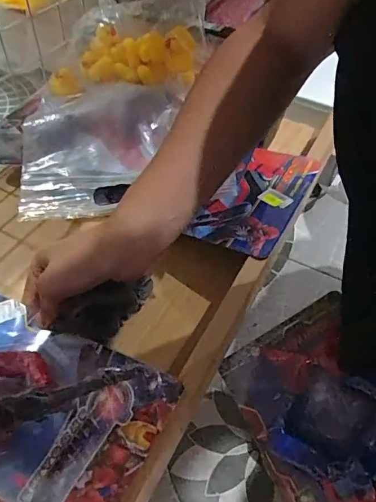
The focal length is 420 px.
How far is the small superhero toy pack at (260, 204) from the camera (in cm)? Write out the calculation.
Endpoints: (185, 233), (319, 163)
Actual span ≈ 16.8 cm
Span in pixels = √((319 - 185)² + (233 - 163)²) = 151 px
Depth = focal length · actual span / span in pixels = 420 · 16.8 / 151 = 46.7 cm
